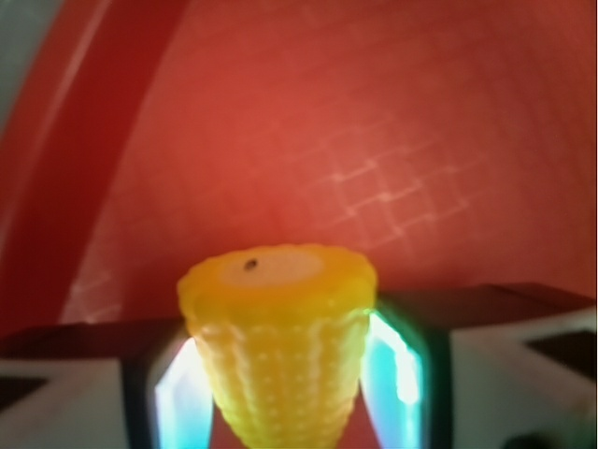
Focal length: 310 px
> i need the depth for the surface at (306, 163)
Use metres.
The camera is 0.077 m from the surface at (306, 163).
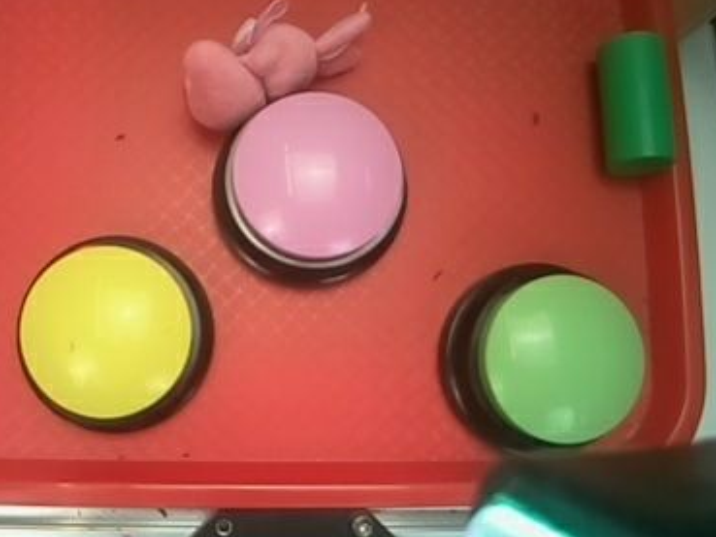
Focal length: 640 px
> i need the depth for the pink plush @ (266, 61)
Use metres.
The camera is 0.267 m from the pink plush @ (266, 61).
